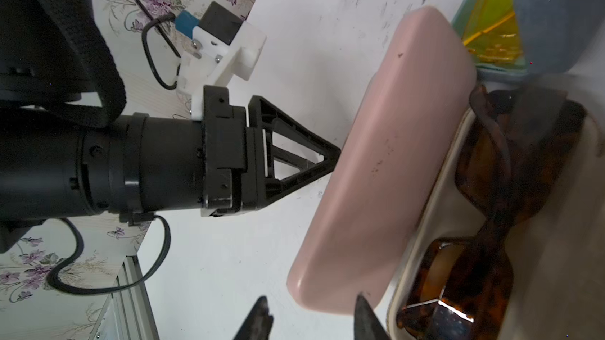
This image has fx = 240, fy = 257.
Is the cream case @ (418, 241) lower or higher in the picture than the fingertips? Higher
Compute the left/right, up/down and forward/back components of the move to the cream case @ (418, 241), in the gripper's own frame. 0.075m to the right, 0.021m down, 0.062m forward
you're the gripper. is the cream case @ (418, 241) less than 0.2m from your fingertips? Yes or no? Yes
